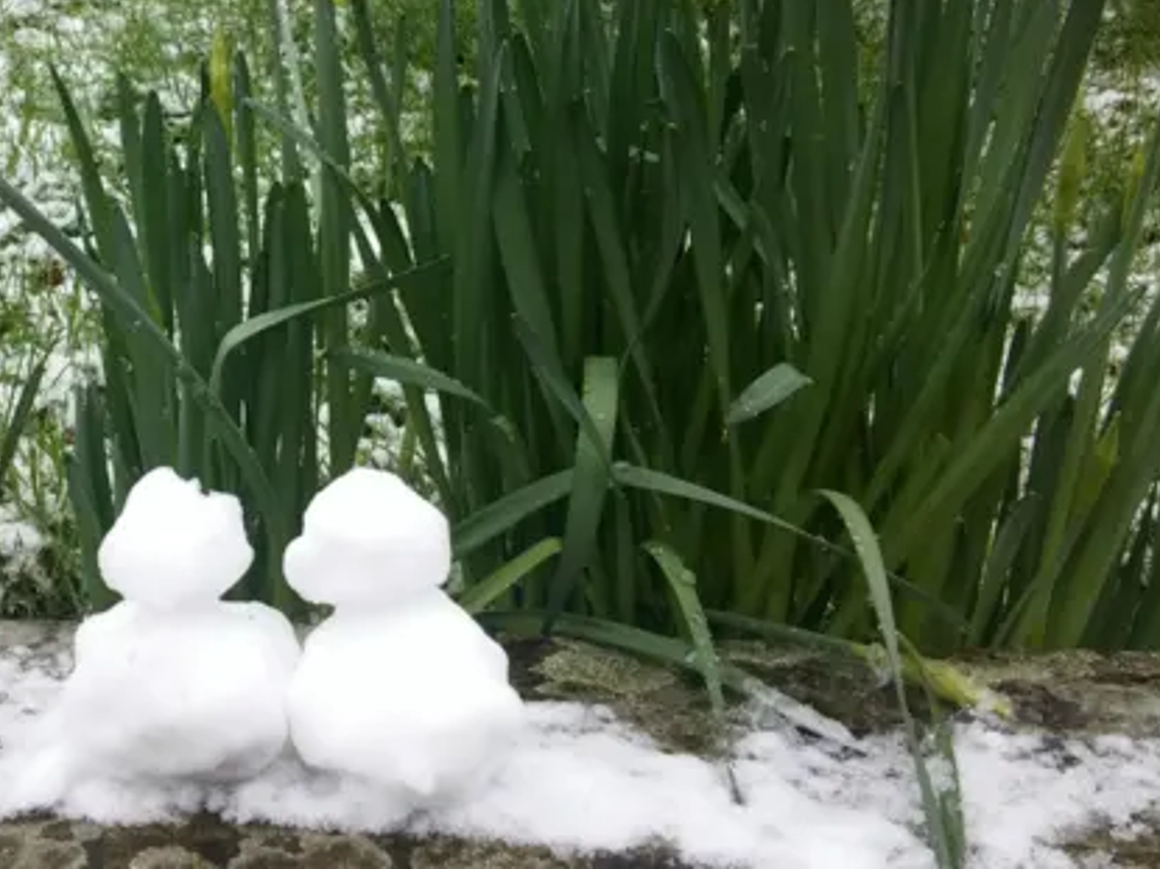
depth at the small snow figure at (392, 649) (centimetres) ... 71.7
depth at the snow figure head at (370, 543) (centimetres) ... 71.2
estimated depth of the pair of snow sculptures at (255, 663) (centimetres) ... 72.6
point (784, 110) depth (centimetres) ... 83.8
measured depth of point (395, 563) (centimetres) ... 71.6
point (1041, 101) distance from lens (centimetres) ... 85.1
